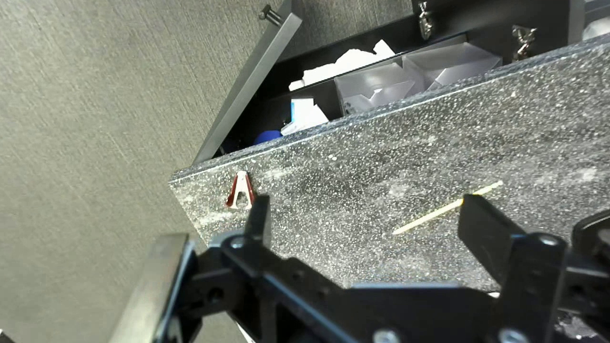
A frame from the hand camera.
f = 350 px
Compute the depth difference, the speckled worktop seen at column 333, row 190 minus the point at column 216, row 269. 44.4 centimeters
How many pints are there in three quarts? There are six pints in three quarts.
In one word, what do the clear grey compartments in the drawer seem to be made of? Plastic
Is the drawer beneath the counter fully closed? No, it is pulled open.
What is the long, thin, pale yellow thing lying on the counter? A thin stick
